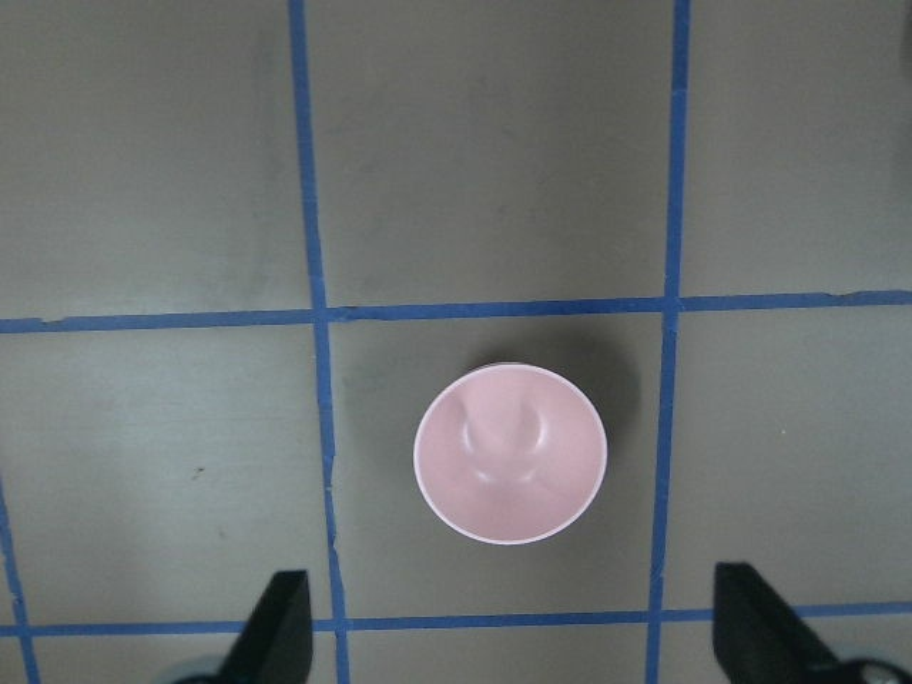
Q: Lateral offset, tool tip to the bowl at (509, 452)?
(a) left: 21 mm
(b) right: 21 mm
A: (b)
Q: Tell me whether the jaws would still fall short of the bowl at (509, 452) once pushed 390 mm along their axis.
(a) Yes
(b) No
A: (b)
